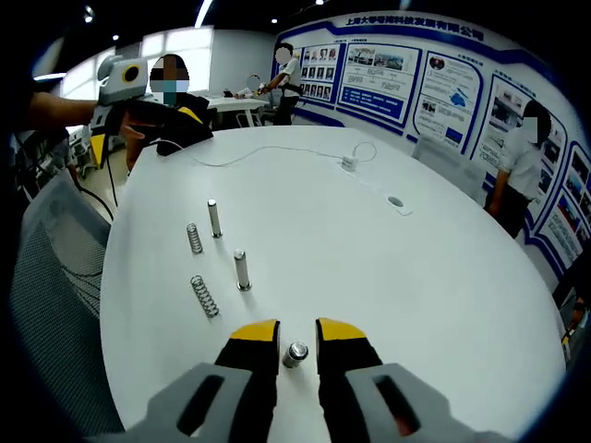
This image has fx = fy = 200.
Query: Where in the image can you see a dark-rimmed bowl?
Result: I can't spot any dark-rimmed bowl.
Query: nearer the camera? pixel column 283, row 343 or pixel column 385, row 221
Result: Weighing pixel column 283, row 343 against pixel column 385, row 221 for camera distance, the nearer is pixel column 283, row 343.
Query: I want to know how far pixel column 179, row 212 is from pixel column 315, row 144. In centimeters, please.
Result: The segment joining pixel column 179, row 212 and pixel column 315, row 144 has a length of 53.8 cm.
Query: Locate a sprung pin with one point.
Result: column 295, row 353
